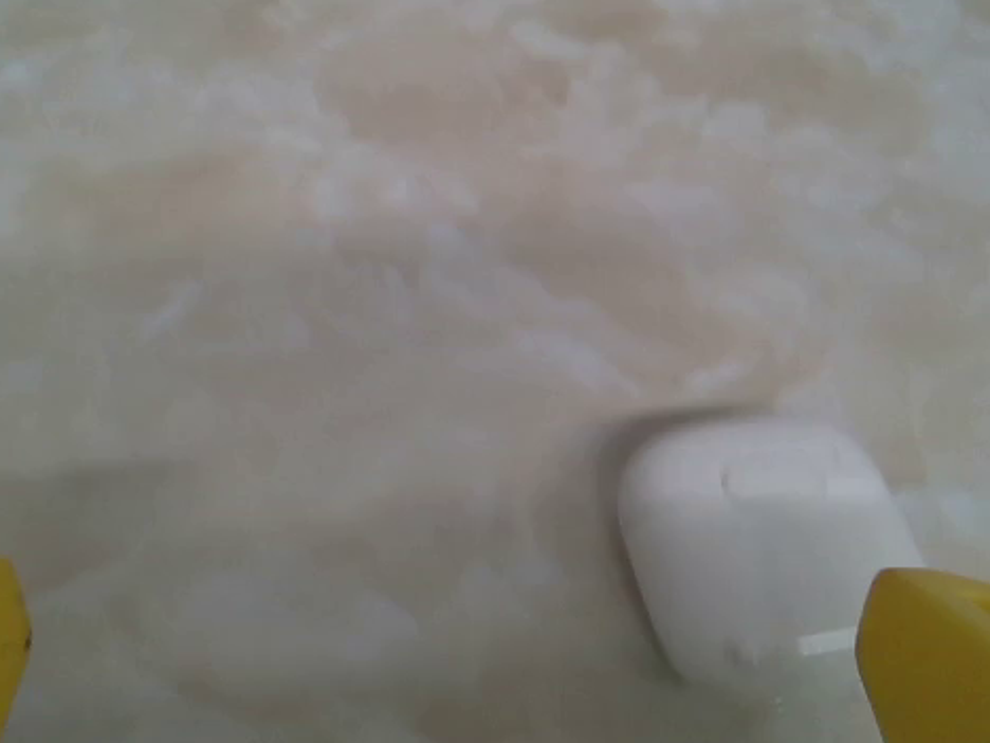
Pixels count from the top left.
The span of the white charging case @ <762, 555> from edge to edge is 4 cm.
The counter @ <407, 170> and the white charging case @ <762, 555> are 13 cm apart.
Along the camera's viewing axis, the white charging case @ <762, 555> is 13 cm out.
